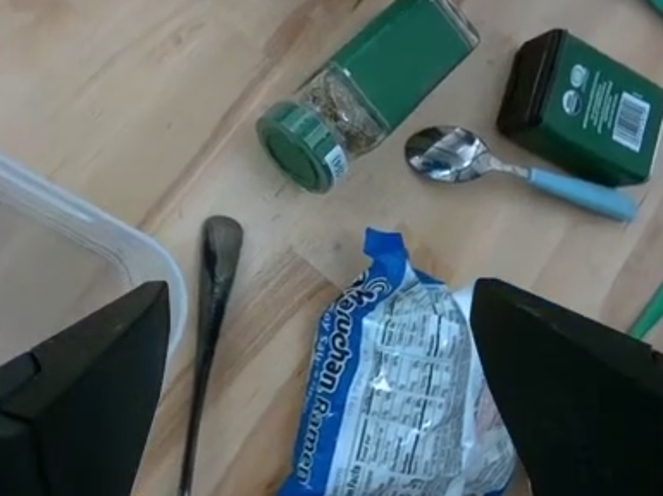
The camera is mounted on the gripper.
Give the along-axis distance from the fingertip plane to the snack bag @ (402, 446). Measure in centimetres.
Approximately 8.6 cm.

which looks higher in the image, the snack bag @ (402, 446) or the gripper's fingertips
The gripper's fingertips.

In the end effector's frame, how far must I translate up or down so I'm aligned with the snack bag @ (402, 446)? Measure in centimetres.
Down: 11.8 cm.

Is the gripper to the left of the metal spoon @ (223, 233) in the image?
No.

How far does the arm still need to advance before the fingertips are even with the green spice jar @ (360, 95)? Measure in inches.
Approximately 5.7 in.

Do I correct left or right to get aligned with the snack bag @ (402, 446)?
Right.

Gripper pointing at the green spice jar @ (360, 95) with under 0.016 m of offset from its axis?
No.

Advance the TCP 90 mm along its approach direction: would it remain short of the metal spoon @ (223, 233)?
Yes.

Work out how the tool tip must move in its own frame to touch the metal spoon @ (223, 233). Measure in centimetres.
Left: 3.3 cm, down: 4.5 cm, forward: 14.1 cm.

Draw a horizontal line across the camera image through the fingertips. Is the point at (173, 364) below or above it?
Below.

